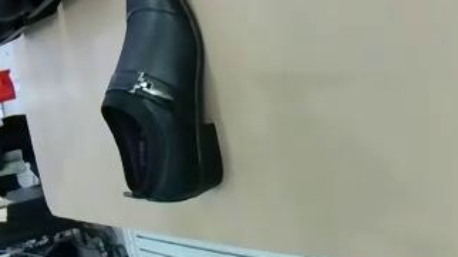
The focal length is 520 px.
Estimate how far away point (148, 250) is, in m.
1.063
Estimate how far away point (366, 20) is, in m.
0.383
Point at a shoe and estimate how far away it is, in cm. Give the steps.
Location: (154, 97)
Endpoints: (109, 88), (202, 73)
Size in pixels = sqrt((202 - 109)**2 + (88 - 73)**2) = 94 px
Physical size ~ 9.9 cm
Depth = focal length * physical size / size in pixels = 520 * 9.9 / 94 = 54.8 cm
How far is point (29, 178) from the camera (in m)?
2.086
